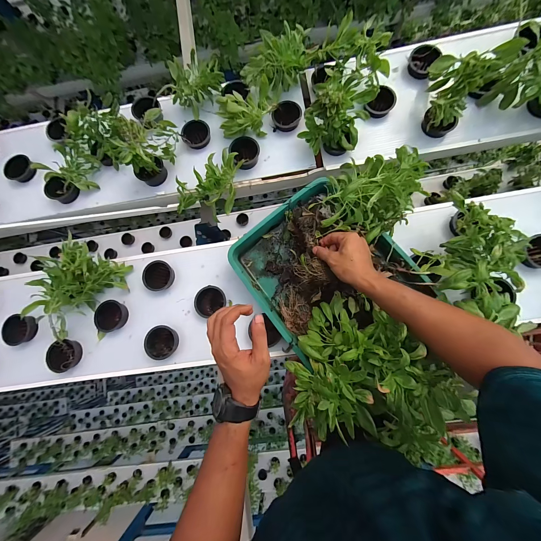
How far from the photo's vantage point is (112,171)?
650 mm

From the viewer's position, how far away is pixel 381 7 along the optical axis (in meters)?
1.402

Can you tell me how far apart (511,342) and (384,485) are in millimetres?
219

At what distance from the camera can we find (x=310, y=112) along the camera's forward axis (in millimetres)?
558

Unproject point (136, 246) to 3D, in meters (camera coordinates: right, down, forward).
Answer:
(-0.838, -0.153, 1.507)

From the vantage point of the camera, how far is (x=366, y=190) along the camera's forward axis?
46.9cm

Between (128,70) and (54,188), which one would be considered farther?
(128,70)

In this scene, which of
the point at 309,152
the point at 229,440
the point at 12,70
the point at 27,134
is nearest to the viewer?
the point at 229,440

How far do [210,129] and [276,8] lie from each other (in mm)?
1470

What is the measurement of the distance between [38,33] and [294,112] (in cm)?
183.5

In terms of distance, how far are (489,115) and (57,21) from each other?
246.2 centimetres

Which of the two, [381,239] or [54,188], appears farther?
[54,188]

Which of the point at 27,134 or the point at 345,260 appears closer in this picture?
the point at 345,260

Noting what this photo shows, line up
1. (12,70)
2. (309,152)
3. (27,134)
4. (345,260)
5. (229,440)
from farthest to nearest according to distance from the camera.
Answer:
(12,70), (27,134), (309,152), (345,260), (229,440)

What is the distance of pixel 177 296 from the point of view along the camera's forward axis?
2.006 feet

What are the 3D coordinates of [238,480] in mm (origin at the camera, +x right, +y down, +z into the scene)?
(-42, 279, 320)

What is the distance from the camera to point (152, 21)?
4.955 ft

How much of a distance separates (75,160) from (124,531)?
8.768ft

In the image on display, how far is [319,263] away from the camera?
47.5 centimetres

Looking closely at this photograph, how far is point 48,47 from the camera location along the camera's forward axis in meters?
1.416

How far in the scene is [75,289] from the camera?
561 millimetres

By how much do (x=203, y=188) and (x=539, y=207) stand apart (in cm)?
79.8

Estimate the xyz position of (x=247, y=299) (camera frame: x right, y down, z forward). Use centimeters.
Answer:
(-5.9, 7.4, 61.5)
